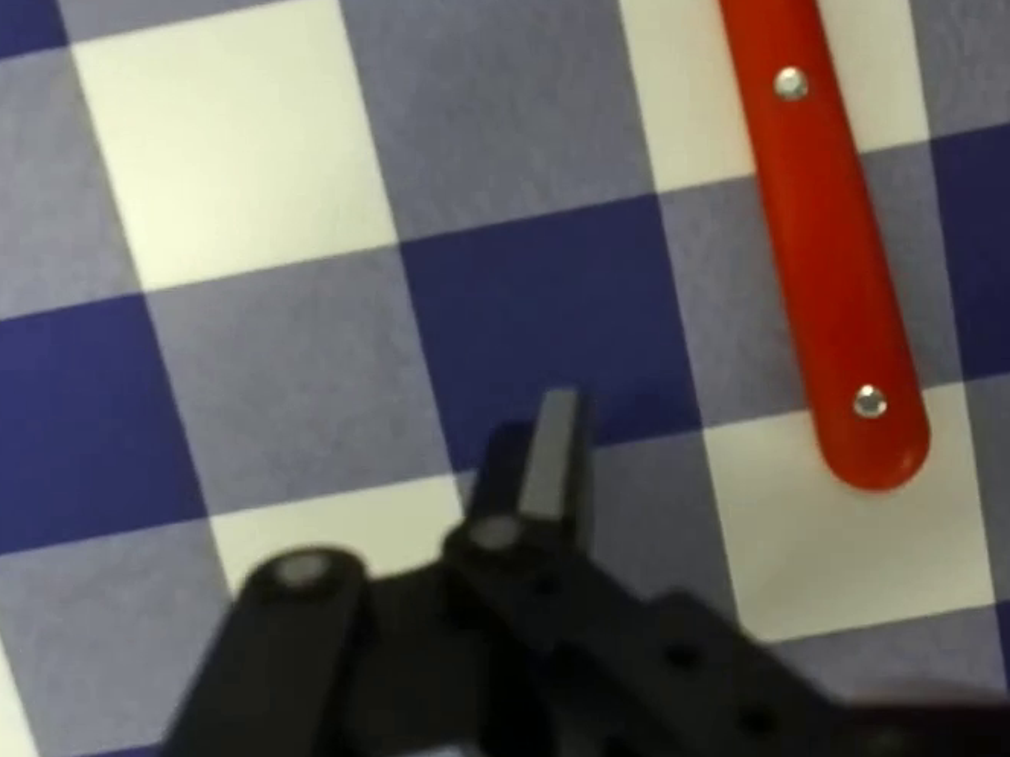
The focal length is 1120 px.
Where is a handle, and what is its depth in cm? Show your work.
Position in the image: (846, 322)
Edge pixels: (770, 233), (870, 208)
Span in pixels = sqrt((870 - 770)^2 + (233 - 208)^2) = 103 px
Real span: about 1.6 cm
Distance = focal length * real span / span in pixels = 1120 * 1.6 / 103 = 17.4 cm
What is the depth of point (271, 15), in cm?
17.9
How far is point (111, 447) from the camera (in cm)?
19.4
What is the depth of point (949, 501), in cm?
19.0
